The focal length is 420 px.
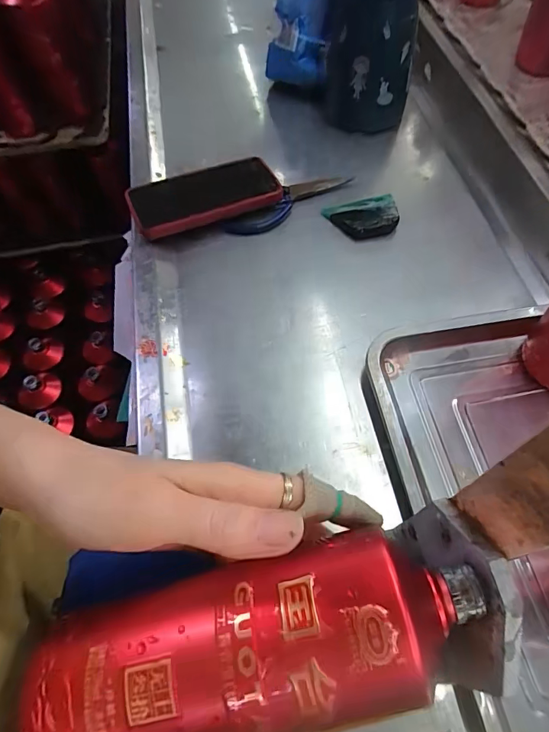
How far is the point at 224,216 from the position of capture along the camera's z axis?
1.637 feet

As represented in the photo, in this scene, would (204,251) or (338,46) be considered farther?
(338,46)

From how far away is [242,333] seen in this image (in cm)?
42.6

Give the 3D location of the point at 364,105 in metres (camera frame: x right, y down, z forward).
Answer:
(0.128, -0.356, 0.600)

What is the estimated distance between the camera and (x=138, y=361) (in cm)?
41.1

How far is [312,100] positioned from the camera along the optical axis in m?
0.663

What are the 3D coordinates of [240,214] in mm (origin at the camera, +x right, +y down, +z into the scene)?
(-36, -172, 508)

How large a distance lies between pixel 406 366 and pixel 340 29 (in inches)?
18.77

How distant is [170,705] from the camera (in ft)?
0.561

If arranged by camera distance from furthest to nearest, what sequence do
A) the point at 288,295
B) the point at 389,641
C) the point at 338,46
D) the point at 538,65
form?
the point at 538,65
the point at 338,46
the point at 288,295
the point at 389,641

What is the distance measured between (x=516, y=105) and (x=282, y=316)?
489mm

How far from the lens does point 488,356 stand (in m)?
0.398

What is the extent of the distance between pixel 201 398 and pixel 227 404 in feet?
0.080

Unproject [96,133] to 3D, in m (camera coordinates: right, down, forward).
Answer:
(-0.340, -0.447, 0.893)

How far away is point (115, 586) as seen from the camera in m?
0.229

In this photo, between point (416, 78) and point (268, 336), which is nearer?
point (268, 336)

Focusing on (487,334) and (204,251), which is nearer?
(487,334)

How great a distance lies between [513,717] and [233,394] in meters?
0.313

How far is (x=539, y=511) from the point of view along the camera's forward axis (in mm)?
158

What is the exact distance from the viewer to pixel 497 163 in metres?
0.573

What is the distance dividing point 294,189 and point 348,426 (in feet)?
1.020

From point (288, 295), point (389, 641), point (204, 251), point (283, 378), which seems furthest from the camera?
point (204, 251)

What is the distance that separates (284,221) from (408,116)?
450mm
